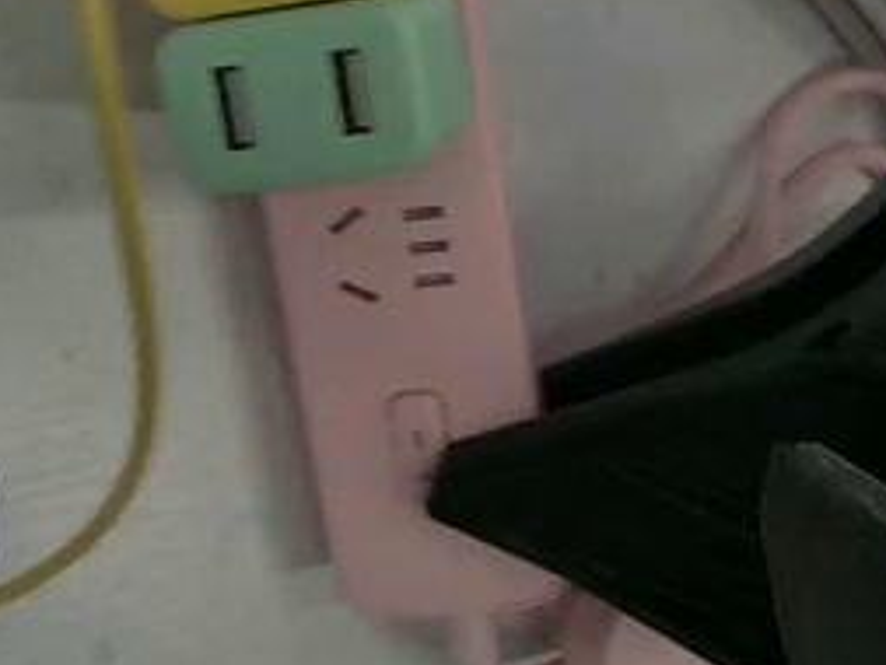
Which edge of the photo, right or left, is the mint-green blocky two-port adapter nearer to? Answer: left
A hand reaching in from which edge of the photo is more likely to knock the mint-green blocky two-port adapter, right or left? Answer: left
